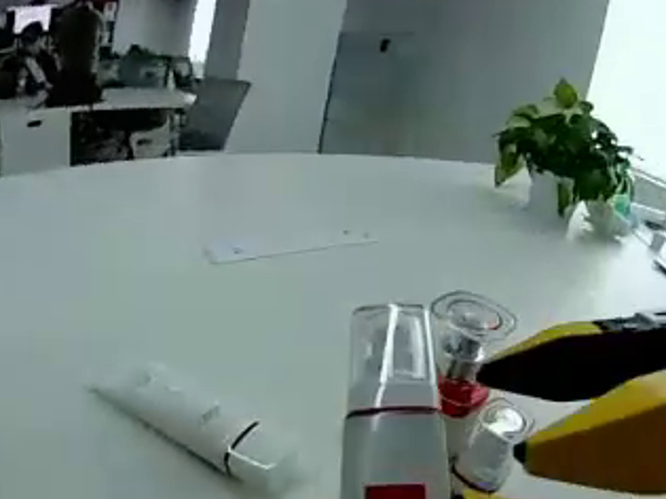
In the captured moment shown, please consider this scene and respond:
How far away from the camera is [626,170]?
1029mm

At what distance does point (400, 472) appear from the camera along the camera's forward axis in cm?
9.7

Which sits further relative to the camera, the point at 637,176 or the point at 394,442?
the point at 637,176

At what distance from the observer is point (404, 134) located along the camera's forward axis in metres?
3.53

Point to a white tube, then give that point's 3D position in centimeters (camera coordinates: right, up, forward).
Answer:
[191,423], at (-10.4, -12.1, 29.2)

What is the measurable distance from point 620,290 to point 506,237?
0.858 ft

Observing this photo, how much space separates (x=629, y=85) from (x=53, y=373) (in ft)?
9.21

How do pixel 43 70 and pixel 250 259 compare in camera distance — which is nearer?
pixel 250 259

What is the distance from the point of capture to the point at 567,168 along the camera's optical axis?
40.25 inches

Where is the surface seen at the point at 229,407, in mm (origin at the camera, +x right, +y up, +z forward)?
(-79, -115, 313)

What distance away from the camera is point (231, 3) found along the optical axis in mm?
2761

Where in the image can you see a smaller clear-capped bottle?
(491,442)

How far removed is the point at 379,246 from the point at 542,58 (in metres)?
2.51

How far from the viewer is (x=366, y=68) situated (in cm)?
381.5

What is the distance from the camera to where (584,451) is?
3.25 inches

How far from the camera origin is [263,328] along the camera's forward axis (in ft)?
1.50

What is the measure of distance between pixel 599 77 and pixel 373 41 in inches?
83.66

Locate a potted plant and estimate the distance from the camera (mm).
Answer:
(567, 155), 1014 mm

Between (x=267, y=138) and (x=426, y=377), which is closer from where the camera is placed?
(x=426, y=377)

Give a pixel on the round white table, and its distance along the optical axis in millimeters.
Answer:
[96, 275], 504 millimeters

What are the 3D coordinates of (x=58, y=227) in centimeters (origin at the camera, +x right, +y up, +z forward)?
(-43.9, 4.6, 61.6)
